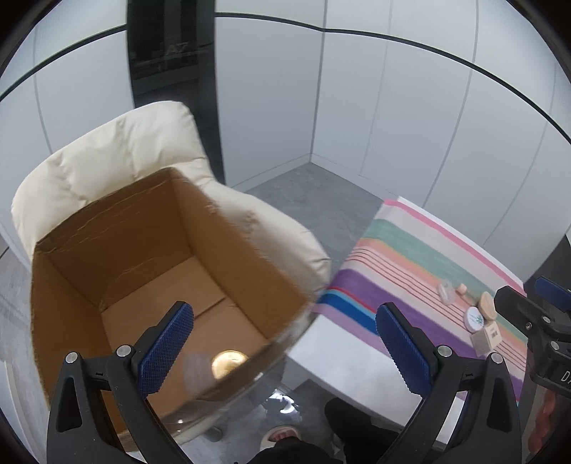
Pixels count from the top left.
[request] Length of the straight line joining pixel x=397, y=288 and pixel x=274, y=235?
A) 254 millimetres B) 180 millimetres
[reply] A) 254 millimetres
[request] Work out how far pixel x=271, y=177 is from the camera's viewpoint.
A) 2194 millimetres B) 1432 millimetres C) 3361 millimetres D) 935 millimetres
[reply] B) 1432 millimetres
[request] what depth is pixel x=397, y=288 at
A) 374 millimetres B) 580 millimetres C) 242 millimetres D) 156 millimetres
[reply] A) 374 millimetres
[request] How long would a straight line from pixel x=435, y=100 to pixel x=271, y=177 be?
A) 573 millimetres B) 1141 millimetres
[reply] B) 1141 millimetres
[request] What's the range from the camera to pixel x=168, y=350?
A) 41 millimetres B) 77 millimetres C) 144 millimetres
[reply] B) 77 millimetres
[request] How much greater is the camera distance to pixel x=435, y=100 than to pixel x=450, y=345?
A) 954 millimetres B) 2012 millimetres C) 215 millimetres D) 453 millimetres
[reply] D) 453 millimetres
